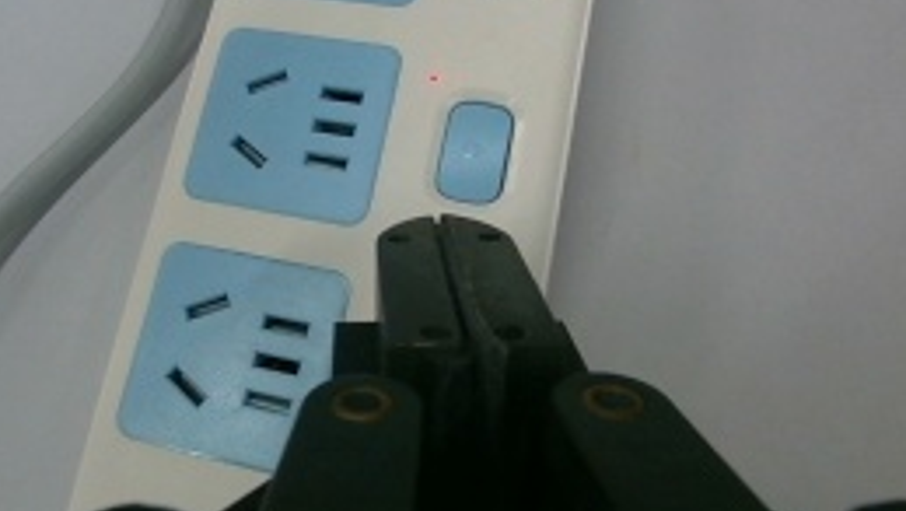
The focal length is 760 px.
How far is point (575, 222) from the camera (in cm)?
15.7
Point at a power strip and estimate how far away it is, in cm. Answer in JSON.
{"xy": [386, 85], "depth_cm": 13.7}
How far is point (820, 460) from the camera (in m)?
0.139
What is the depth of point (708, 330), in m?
0.148
